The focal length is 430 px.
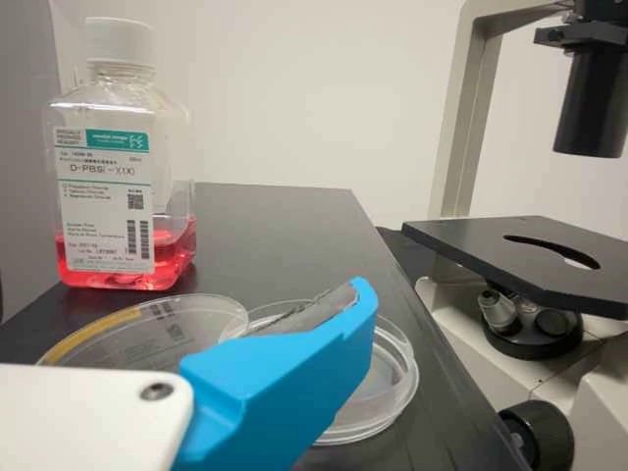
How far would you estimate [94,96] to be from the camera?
25.9 centimetres

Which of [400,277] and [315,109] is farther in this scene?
[315,109]

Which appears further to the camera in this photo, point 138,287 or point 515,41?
point 515,41

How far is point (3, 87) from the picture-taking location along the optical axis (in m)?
0.287

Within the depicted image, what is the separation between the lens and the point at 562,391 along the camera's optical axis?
12.32 inches

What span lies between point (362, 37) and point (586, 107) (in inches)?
27.86

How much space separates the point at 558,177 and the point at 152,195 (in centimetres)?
103.8

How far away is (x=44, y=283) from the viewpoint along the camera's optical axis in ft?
1.036

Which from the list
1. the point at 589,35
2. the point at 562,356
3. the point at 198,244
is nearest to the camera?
the point at 589,35

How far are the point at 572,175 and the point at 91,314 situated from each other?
1.102 m

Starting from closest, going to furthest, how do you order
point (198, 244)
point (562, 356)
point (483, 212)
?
point (562, 356), point (198, 244), point (483, 212)

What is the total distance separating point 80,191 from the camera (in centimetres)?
26.6

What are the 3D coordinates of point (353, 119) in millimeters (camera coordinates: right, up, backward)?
(89, 264, -977)

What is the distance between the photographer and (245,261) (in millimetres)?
355

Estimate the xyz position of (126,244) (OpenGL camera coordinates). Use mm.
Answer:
(-122, -7, -278)

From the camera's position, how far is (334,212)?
21.16 inches

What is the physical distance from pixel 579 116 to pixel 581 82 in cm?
2.4

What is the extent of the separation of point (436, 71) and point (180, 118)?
81.1 centimetres

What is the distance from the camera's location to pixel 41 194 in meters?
0.321

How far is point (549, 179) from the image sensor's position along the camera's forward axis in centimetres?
104.2

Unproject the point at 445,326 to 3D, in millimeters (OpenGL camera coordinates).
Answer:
(125, -88, -409)

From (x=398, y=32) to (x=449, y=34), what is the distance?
11.2 cm
